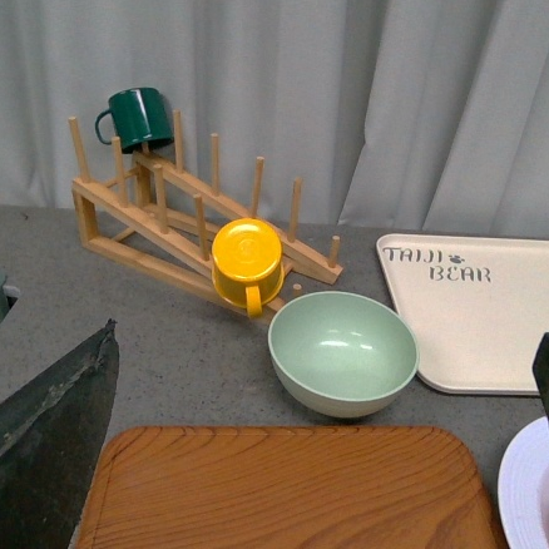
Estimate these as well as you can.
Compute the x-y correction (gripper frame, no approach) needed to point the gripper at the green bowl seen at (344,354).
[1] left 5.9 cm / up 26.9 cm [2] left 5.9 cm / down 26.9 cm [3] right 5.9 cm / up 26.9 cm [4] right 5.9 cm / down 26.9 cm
[4]

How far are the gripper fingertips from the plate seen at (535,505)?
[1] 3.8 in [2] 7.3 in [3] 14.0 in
[3]

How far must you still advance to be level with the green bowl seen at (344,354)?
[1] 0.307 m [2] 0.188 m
[1]

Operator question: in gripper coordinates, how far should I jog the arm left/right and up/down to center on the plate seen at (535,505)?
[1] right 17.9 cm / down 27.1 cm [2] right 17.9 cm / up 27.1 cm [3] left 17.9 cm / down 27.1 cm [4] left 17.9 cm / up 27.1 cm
[1]

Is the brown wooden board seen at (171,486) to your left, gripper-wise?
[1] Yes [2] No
[1]

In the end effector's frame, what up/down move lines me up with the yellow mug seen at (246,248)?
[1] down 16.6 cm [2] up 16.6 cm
[1]

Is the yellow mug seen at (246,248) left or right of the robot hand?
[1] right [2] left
[2]

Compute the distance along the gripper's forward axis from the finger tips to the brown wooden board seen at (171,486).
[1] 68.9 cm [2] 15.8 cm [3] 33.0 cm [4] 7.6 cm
[2]

